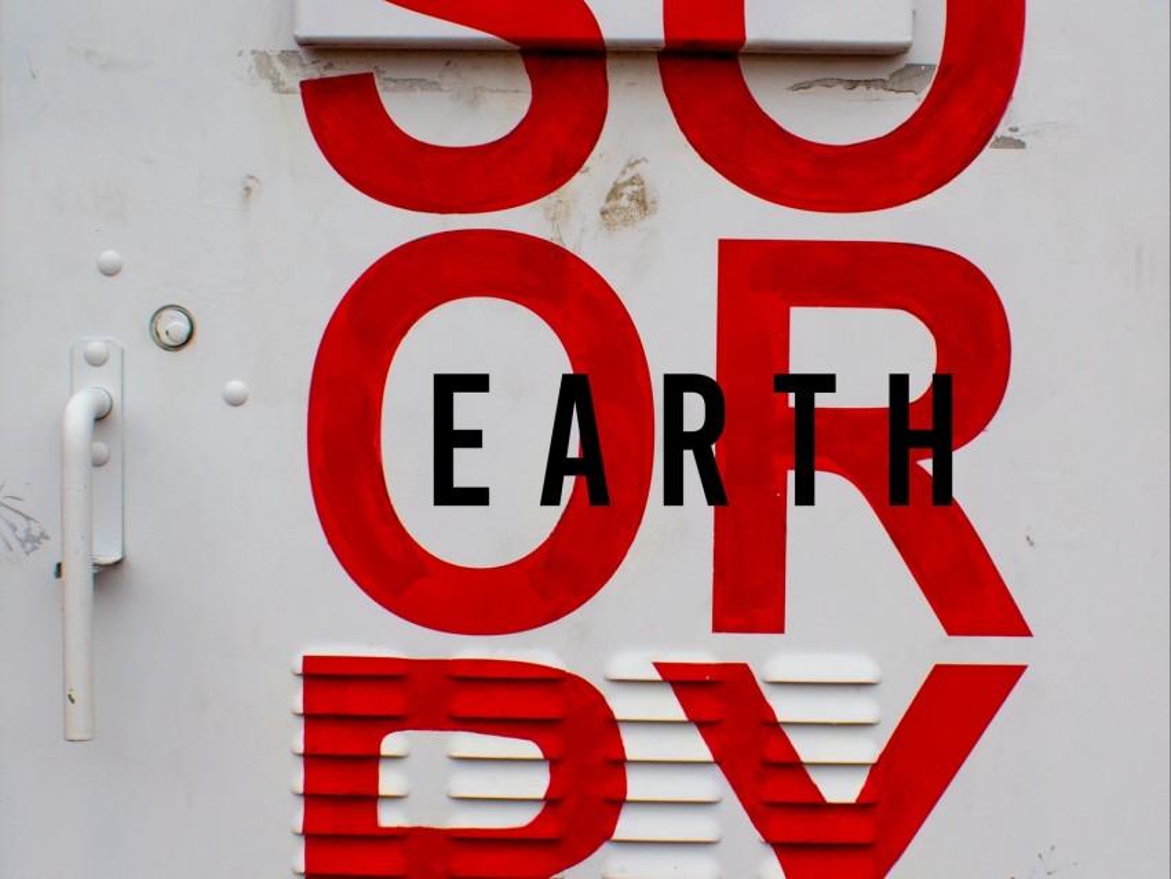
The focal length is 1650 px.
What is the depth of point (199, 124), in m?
0.86
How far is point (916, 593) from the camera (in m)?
0.87
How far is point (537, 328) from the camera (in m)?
0.87
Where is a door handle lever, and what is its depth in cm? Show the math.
Location: (83, 517)
Opposite edges: (75, 740), (97, 340)
Size in the image = √((97 - 75)² + (740 - 340)²) = 401 px
Physical size ≈ 20.0 cm
Depth = focal length · physical size / size in the image = 1650 · 20.0 / 401 = 82.3 cm
